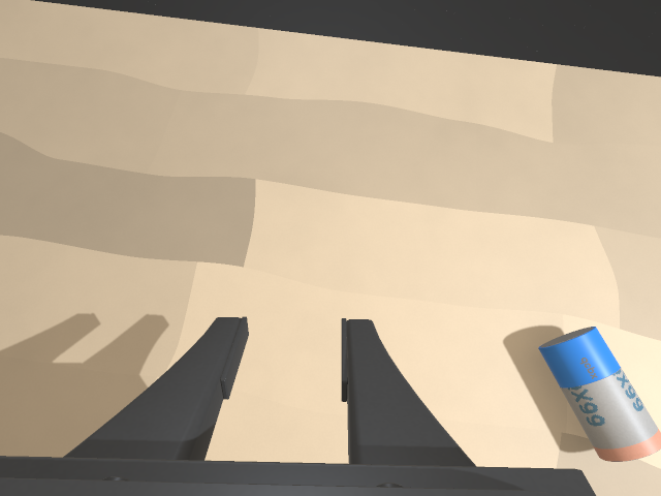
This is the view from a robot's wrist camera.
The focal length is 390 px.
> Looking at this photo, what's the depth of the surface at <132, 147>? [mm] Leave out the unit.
229
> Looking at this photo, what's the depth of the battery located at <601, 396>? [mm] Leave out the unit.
163
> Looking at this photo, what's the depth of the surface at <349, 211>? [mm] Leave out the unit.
216
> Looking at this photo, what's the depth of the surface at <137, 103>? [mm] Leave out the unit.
239
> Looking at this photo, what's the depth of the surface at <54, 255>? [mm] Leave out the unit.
208
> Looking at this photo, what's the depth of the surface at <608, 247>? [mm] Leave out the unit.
209
